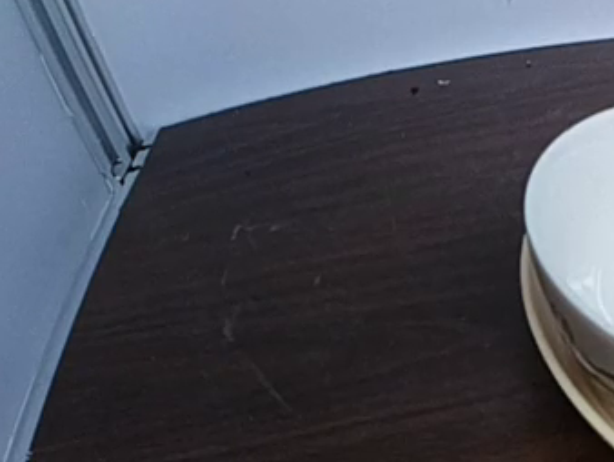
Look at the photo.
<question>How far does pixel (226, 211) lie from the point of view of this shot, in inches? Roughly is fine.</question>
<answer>13 inches</answer>
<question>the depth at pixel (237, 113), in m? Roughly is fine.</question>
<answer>0.42 meters</answer>
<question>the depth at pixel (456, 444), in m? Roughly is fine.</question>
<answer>0.18 meters</answer>
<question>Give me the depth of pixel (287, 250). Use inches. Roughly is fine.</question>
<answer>11 inches</answer>
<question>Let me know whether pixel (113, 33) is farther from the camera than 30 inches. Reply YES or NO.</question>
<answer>NO</answer>
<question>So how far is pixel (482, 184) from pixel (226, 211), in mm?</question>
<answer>134 millimeters</answer>
